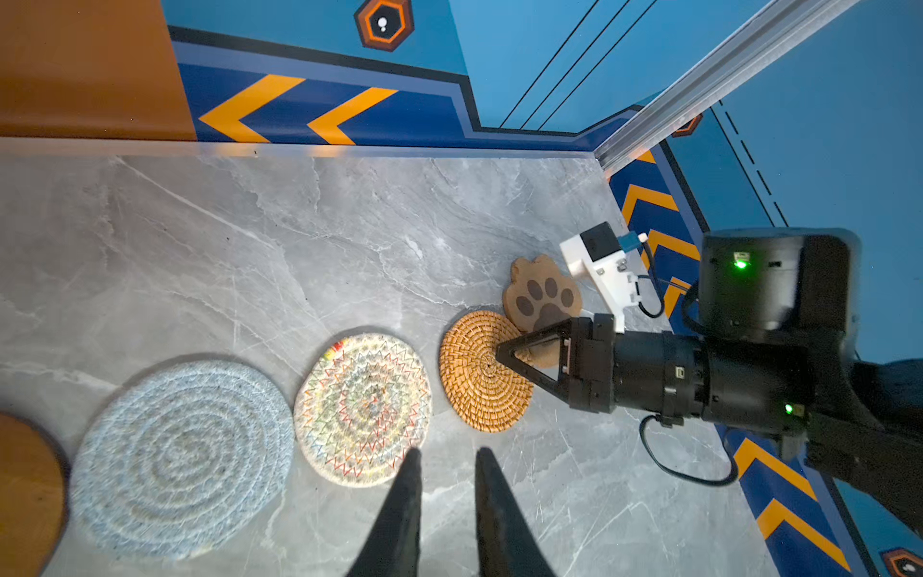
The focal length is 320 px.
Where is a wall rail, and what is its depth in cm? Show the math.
Pixel: (724, 75)
Edges: (708, 54), (734, 90)
Apparent size = √((734 - 708)² + (90 - 54)²) = 44 px
Actual size ≈ 5.8 cm
Depth = focal length × actual size / apparent size = 320 × 5.8 / 44 = 42.2 cm
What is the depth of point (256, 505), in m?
0.204
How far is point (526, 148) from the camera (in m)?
0.498
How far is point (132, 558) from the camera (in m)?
0.175
